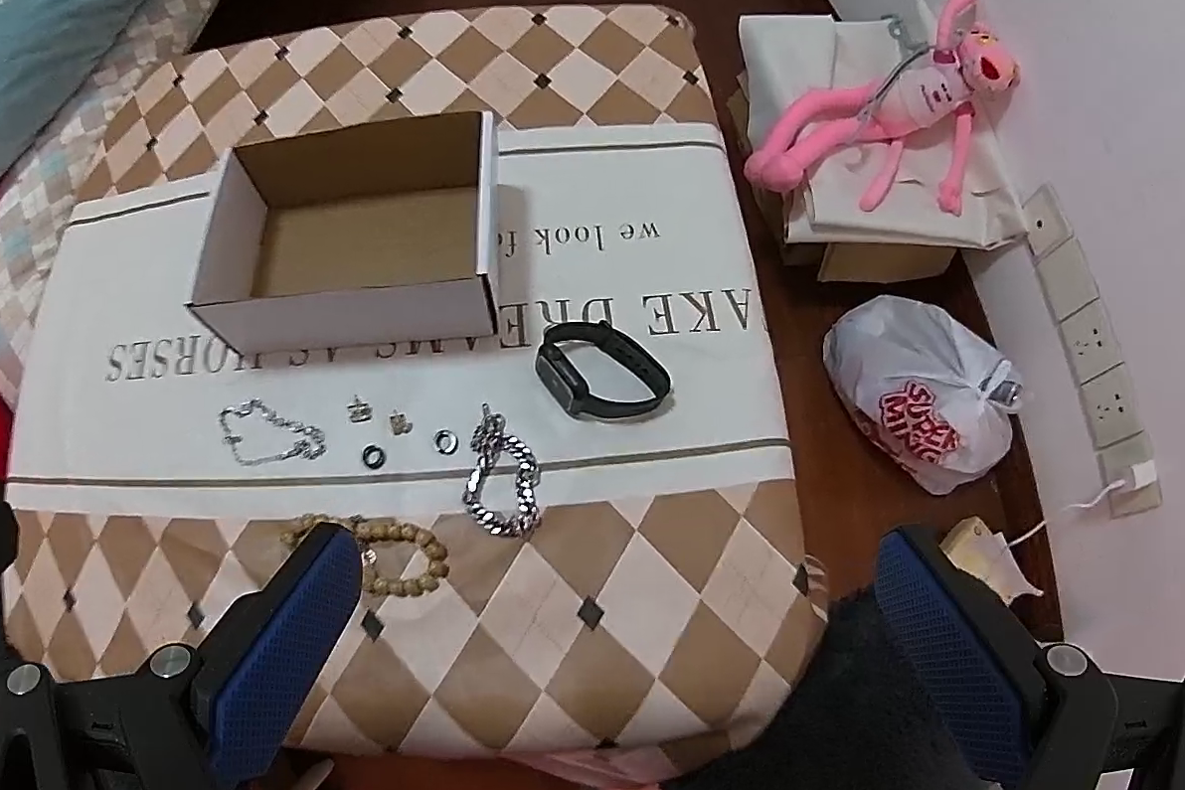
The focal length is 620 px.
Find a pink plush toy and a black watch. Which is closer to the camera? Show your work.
Pink plush toy: at (968, 65), depth ≈ 65.3 cm
Black watch: at (554, 370), depth ≈ 32.8 cm
Comparison: 32.8 < 65.3
Closer to the camera: black watch
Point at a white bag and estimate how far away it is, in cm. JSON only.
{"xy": [924, 388], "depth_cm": 68.8}
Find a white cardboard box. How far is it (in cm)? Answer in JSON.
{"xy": [355, 235], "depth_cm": 38.4}
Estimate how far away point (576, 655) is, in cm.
29.9
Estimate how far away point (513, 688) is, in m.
0.29
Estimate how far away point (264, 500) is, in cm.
31.3
